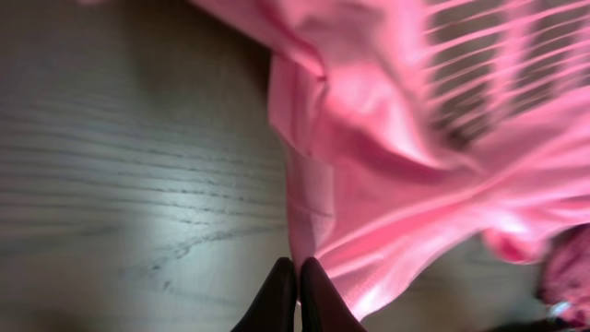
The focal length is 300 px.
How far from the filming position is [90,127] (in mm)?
136

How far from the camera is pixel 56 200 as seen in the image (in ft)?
0.47

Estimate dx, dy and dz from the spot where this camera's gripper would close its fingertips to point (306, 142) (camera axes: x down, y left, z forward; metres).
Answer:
(-0.047, -0.006, 0.074)

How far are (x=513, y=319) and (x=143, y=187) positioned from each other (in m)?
0.54

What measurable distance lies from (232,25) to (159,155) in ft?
0.24

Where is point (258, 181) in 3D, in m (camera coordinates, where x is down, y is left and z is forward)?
(0.009, 0.023, 0.180)

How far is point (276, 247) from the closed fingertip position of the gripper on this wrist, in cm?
11.6

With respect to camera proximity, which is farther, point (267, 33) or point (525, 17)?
point (525, 17)

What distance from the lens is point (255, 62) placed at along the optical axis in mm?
150

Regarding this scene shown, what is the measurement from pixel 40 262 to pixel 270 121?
0.460ft

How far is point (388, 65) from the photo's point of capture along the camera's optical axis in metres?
0.17

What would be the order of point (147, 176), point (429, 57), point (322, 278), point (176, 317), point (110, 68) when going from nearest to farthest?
1. point (322, 278)
2. point (110, 68)
3. point (147, 176)
4. point (429, 57)
5. point (176, 317)

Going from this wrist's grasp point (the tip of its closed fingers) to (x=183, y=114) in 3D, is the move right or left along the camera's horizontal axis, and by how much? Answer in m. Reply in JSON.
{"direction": "left", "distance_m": 0.055}

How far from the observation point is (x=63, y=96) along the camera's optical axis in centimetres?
12.7

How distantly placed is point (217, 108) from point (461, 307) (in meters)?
0.37

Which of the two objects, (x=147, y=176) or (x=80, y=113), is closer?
(x=80, y=113)

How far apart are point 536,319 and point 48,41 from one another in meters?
0.67

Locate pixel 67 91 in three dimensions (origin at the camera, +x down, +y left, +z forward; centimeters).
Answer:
(-3.2, 9.8, 12.7)

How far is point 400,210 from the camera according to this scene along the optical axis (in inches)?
8.59

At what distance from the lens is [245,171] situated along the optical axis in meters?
0.17

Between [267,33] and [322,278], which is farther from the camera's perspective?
[267,33]

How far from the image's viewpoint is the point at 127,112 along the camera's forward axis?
138 millimetres

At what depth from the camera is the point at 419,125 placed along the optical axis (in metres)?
0.20

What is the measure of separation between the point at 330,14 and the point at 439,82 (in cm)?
9.0

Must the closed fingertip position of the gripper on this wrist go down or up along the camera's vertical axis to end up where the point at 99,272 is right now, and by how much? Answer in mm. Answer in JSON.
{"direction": "down", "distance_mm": 26}

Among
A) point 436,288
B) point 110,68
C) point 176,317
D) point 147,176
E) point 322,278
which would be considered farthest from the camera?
point 436,288

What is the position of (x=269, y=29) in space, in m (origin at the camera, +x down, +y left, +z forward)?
(-0.064, 0.013, 0.140)
